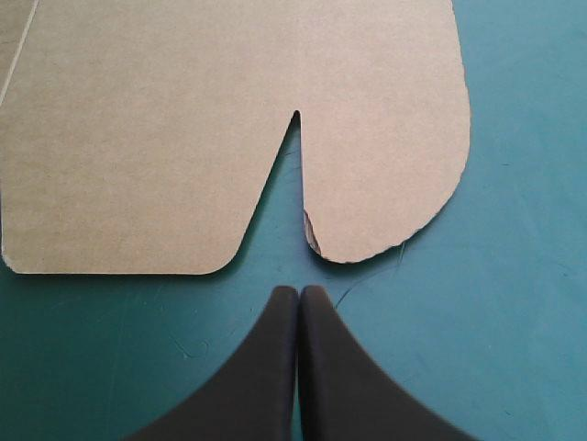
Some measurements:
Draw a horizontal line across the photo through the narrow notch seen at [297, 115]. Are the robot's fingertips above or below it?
The robot's fingertips appear below the narrow notch seen at [297, 115] in the photo.
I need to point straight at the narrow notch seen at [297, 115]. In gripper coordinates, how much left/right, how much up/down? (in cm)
It's 0.1 centimetres right and 2.7 centimetres up.
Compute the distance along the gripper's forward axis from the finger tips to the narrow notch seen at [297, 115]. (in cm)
Around 15.5 centimetres forward.
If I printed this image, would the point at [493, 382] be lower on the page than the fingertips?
Yes.
